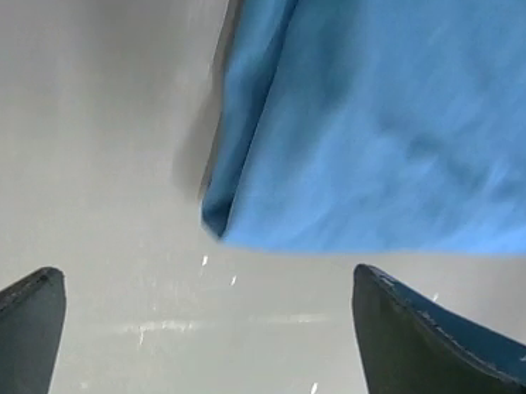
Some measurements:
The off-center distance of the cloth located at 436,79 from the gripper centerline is 7.3 cm right.
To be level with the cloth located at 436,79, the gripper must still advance 6.4 cm.
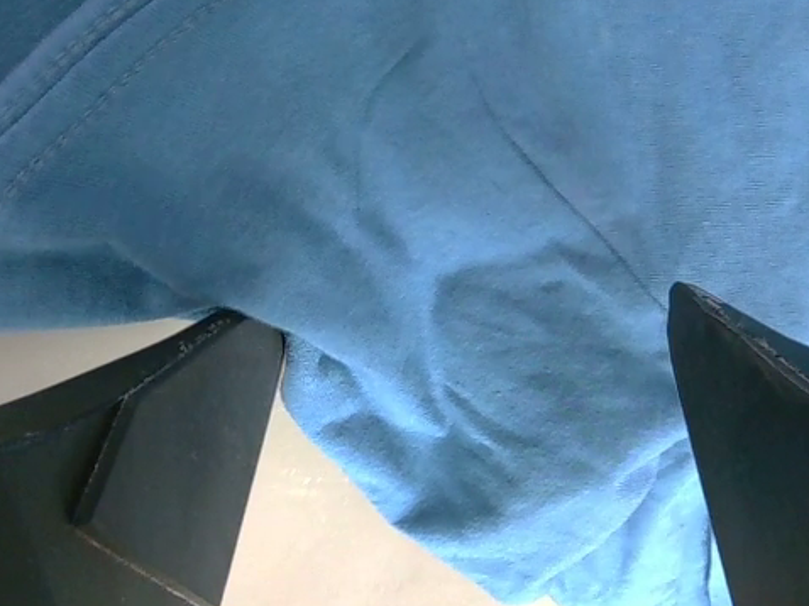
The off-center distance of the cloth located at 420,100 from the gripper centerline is 1.1 cm left.
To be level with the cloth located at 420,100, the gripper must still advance 2.0 cm.
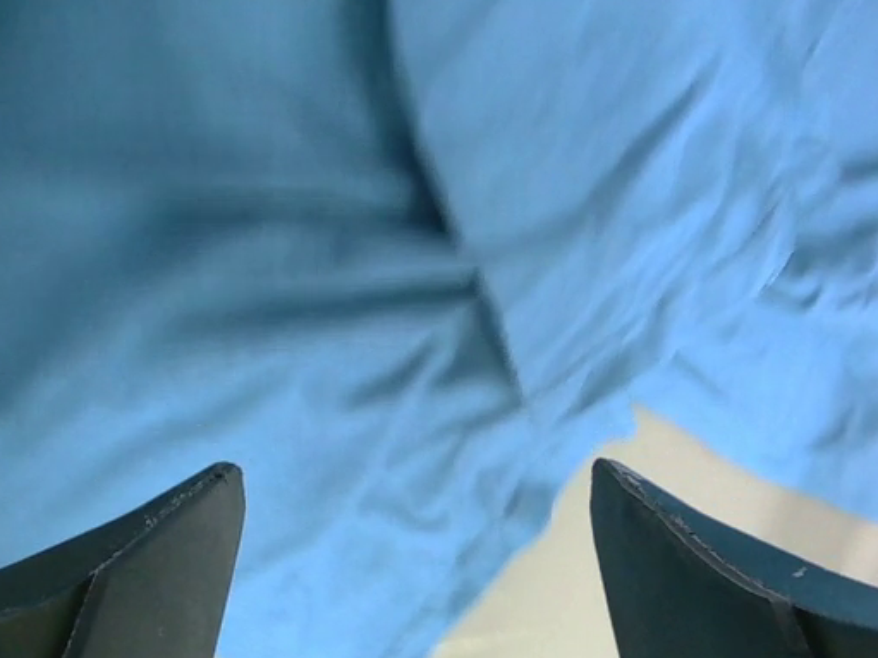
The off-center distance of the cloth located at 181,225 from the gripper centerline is 6.0 cm left.
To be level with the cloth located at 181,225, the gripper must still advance 6.2 cm.
